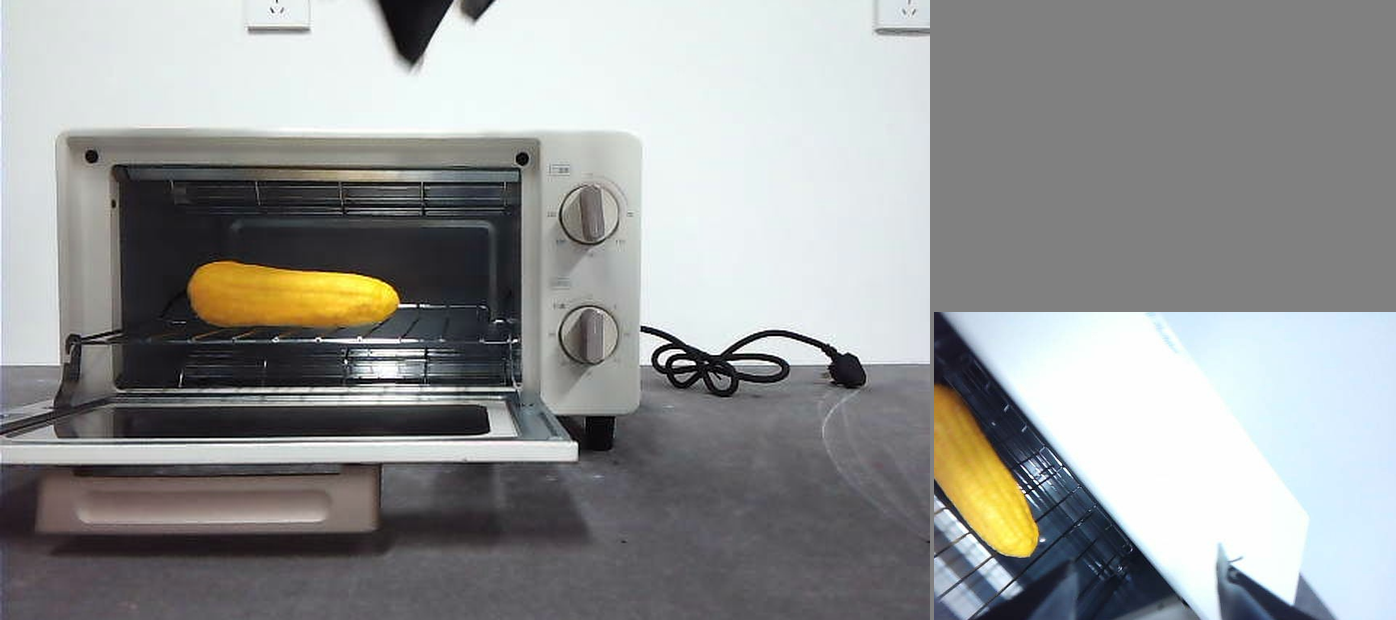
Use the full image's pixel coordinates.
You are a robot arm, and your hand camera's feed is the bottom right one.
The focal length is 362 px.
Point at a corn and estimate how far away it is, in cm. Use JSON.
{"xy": [966, 468], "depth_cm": 23.4}
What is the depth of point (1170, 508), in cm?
21.3
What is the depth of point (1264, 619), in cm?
7.6
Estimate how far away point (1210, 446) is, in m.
0.281
